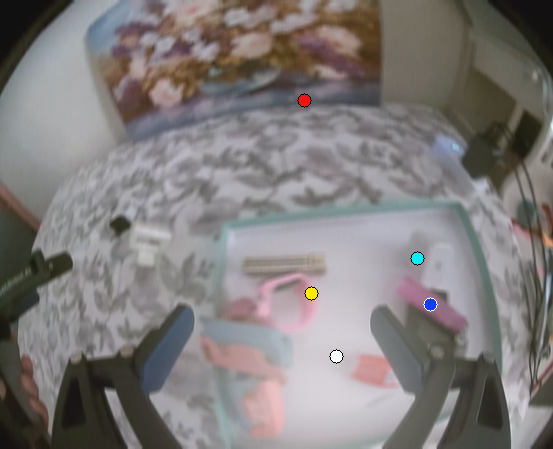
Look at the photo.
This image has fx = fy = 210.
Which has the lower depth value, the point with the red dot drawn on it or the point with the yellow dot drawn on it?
The point with the yellow dot drawn on it.

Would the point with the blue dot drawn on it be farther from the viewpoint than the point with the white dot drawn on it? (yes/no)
No.

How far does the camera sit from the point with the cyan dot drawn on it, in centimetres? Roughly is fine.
17 cm.

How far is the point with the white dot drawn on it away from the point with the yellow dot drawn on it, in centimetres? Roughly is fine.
7 cm.

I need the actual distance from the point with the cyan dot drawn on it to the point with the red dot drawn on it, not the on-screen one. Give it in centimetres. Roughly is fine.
35 cm.

